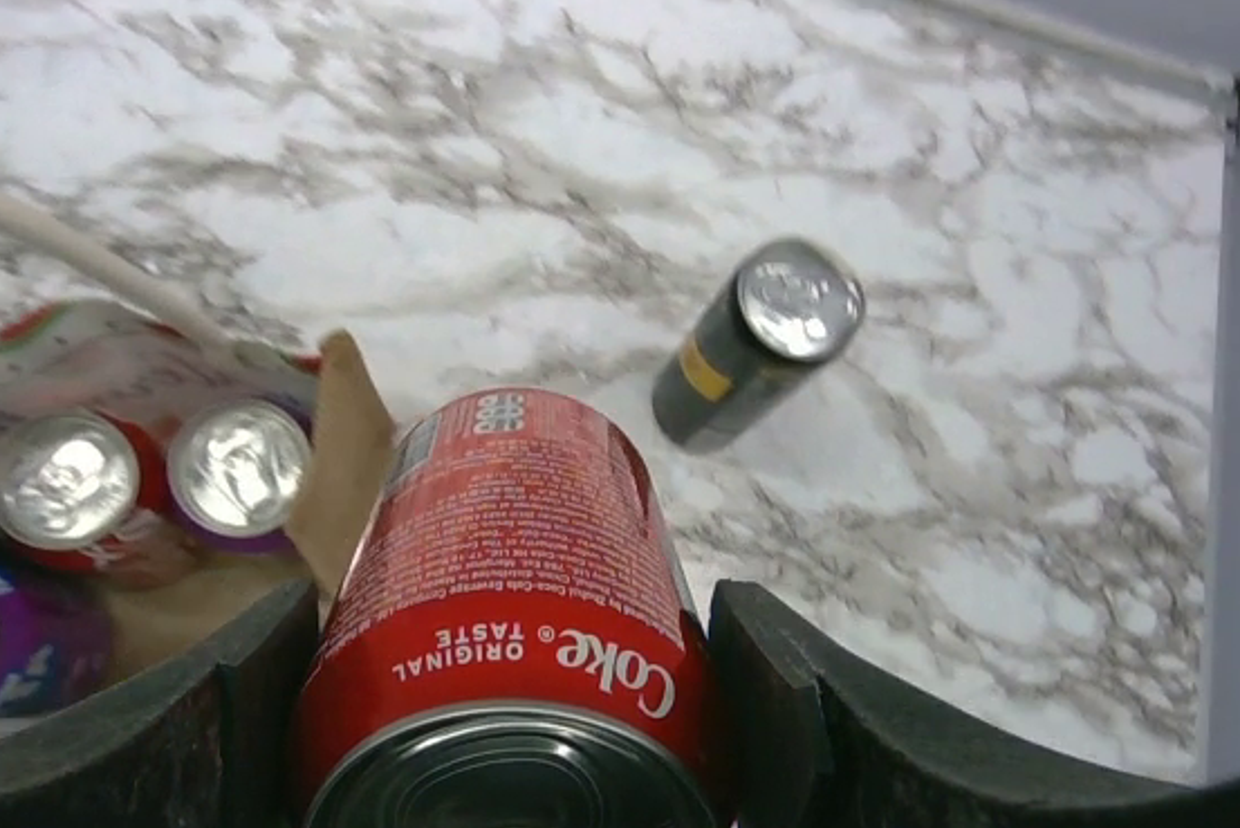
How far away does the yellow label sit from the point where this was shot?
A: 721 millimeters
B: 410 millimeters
B: 410 millimeters
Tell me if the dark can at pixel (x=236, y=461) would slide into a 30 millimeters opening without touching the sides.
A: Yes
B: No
B: No
